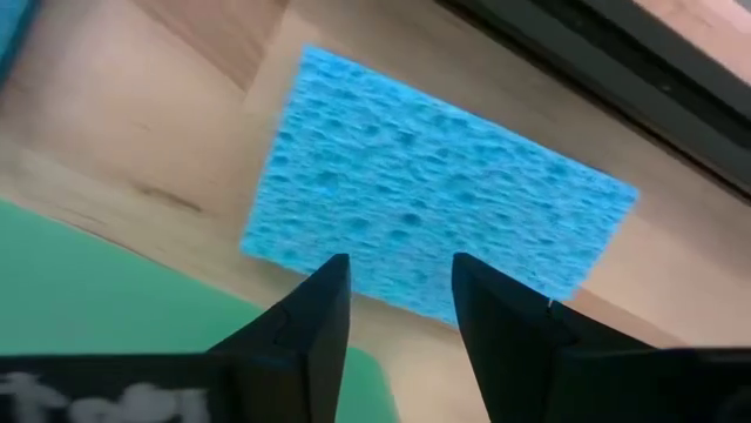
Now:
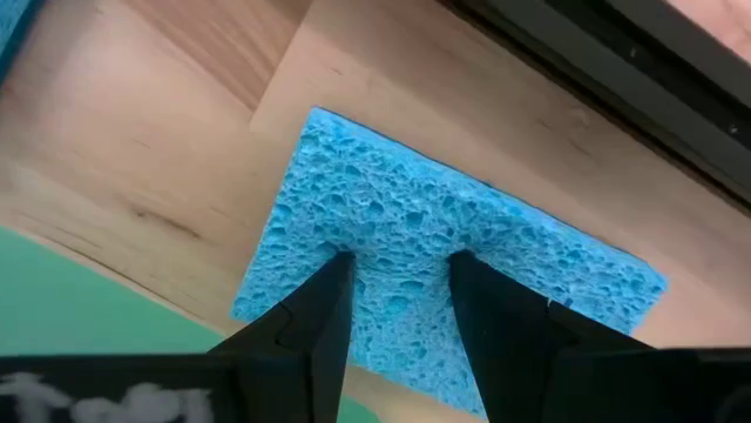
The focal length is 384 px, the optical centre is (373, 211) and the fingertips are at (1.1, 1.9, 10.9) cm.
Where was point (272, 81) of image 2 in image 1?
[262, 63]
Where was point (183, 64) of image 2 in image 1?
[179, 51]
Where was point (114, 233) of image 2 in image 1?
[122, 210]
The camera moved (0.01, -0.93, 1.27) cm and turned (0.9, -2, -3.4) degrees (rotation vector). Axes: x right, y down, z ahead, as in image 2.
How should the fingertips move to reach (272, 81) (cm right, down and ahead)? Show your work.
Same point in image 1: (262, 63)
Lens distortion: small
With the camera's turn undone = (262, 63) rotated by (-0.9, 2, 3.4) degrees = (286, 65)
Parallax in y = 65 - 81 = -16 px
Pixels from centre = 65 - 211 = -146 px
Depth = (focal length * move down - pixels from centre * move ahead) / parallax = (384 * (-0.93) - (-146) * 1.27) / (-16) = (-357.12 - (-185.42)) / (-16) = -171.7 / (-16) = 10.7 cm
Right of the camera = (x - centre x) * depth / focal length = (272 - 373) * 10.7 / 384 = -2.8 cm
Down from the camera = (y - centre y) * depth / focal length = (81 - 211) * 10.7 / 384 = -3.6 cm
Offset = (right, down, depth) - fingertips = (-2.8, -3.6, 10.7) - (1.1, 1.9, 10.9) = (-3.9, -5.5, -0.2) cm
Is that point where the fingertips would close? no
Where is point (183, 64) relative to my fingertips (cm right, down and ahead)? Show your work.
Same point in image 1: (179, 51)
Lens distortion: small
With the camera's turn undone = (179, 51) rotated by (-0.9, 2, 3.4) degrees = (206, 50)
Parallax in x = 206 - 183 = 23 px
Pixels from centre = 206 - 373 = -167 px
Depth = (focal length * move right - pixels from centre * move ahead) / parallax = (384 * 0.01 - (-167) * 1.27) / 23 = (3.84 - (-212.09)) / 23 = 215.93 / 23 = 9.4 cm
Right of the camera = (x - centre x) * depth / focal length = (183 - 373) * 9.4 / 384 = -4.7 cm
Down from the camera = (y - centre y) * depth / focal length = (64 - 211) * 9.4 / 384 = -3.6 cm
Offset = (right, down, depth) - fingertips = (-4.7, -3.6, 9.4) - (1.1, 1.9, 10.9) = (-5.8, -5.5, -1.5) cm
Is that point where the fingertips would close? no
